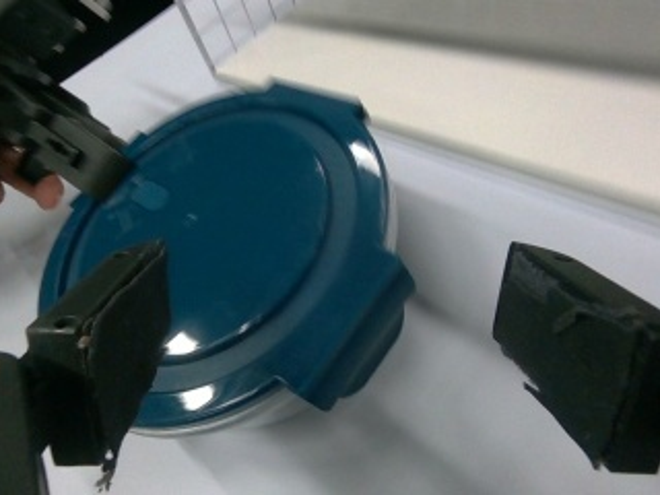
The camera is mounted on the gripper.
[request] quick q: the dark teal lid located at 234,221 under 0.4 metres from the cam? Reply YES or NO.
[reply] YES
